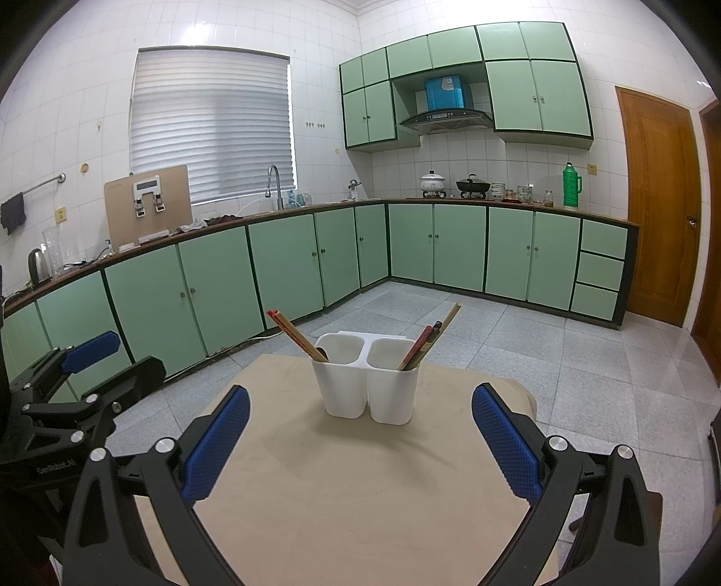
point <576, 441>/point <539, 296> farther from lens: Point <539, 296>.
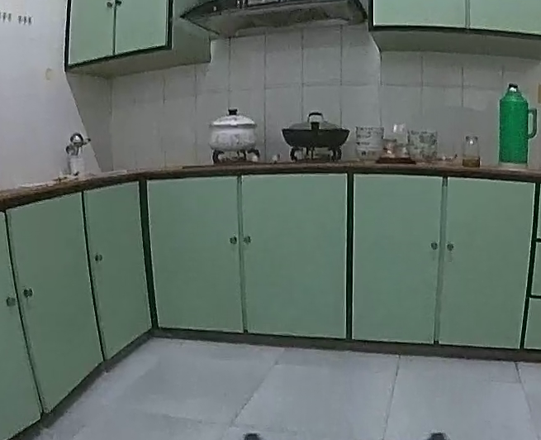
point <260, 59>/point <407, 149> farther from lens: Point <260, 59>.
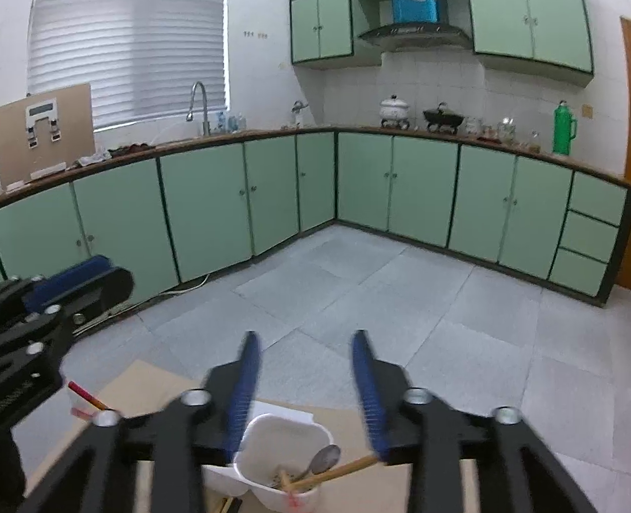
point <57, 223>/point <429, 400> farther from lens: Point <57, 223>.
